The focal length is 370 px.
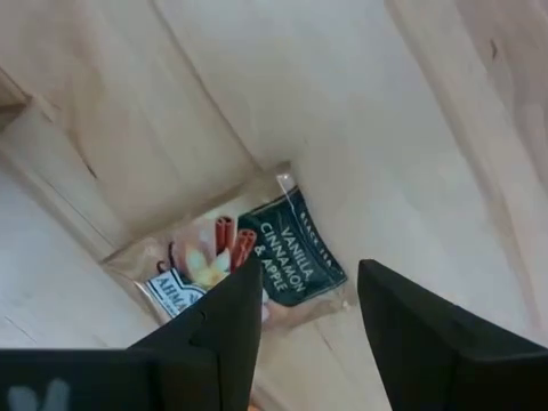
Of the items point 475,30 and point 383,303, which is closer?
point 383,303

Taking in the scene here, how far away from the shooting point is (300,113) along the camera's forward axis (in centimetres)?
12.3

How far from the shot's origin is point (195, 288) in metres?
0.142

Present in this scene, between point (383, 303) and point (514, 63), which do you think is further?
point (514, 63)

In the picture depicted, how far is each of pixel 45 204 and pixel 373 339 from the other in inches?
4.70

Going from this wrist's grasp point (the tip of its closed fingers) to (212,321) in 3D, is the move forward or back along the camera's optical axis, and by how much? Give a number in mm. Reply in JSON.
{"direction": "back", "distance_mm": 41}

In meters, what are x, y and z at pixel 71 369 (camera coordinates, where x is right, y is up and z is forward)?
(-0.020, -0.016, 0.036)

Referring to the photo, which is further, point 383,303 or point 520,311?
point 520,311

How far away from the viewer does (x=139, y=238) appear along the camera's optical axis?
0.449 ft

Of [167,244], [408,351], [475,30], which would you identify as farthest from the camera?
[167,244]

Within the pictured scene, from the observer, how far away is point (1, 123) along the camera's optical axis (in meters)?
0.121

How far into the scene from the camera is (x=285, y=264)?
0.462 feet

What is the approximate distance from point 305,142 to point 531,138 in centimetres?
7.8

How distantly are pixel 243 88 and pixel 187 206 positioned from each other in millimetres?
45

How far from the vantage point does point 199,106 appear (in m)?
0.122

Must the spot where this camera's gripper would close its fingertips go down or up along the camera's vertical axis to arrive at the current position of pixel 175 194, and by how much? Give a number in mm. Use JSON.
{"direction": "up", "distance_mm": 23}

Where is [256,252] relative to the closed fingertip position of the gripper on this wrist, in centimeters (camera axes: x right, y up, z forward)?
(-1.7, 0.2, 3.0)

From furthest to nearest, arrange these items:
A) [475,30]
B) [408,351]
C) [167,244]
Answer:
[167,244] → [475,30] → [408,351]

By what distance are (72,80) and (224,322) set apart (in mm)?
98

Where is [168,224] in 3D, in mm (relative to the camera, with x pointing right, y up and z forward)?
(-39, -7, 135)

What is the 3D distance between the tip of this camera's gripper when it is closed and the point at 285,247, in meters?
0.030

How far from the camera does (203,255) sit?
0.456 ft

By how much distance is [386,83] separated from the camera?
12.1 cm

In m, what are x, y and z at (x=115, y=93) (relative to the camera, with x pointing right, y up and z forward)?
(-0.051, 0.037, 0.120)

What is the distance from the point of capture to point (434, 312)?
2.81 inches

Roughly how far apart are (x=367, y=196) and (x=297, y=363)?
77 mm
